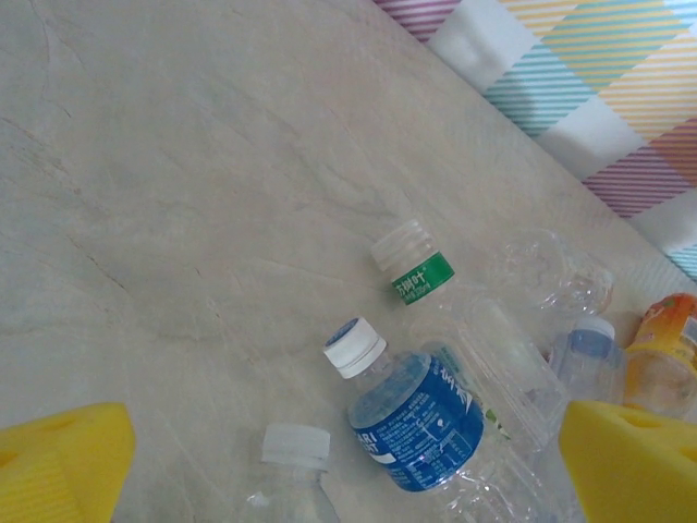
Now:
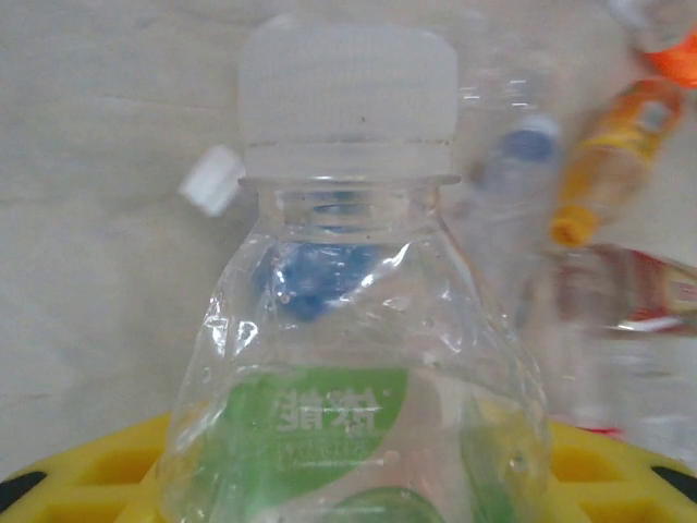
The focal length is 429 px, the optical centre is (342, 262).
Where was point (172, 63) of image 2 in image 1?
[315, 239]
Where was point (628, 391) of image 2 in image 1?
out of view
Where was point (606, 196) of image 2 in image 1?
[661, 399]
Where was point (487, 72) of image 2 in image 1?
[567, 282]
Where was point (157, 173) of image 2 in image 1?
[292, 328]
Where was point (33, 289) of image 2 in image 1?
[180, 420]
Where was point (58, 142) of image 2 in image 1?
[224, 292]
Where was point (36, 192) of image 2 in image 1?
[200, 332]
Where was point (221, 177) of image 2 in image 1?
[364, 345]
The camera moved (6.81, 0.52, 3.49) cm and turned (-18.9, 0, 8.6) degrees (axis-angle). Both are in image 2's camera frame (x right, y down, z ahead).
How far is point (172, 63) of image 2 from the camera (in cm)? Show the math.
Match in image 1: (315, 239)
Lens distortion: small
With the camera's turn undone = (315, 239) rotated by (18.9, 0, -8.6) degrees = (298, 94)
Disparity in x = 298 - 172 = 126 px
Pixels from centre = 298 - 342 = -44 px
Depth = (focal length × move right - pixels from centre × move ahead) / disparity = (429 × 6.81 - (-44) × 3.49) / 126 = (2921.49 - (-153.56)) / 126 = 3075.05 / 126 = 24.4 cm
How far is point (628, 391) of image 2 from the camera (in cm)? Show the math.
Match in image 1: out of view, so can't triangulate
Depth by eye ≈ 37.4 cm
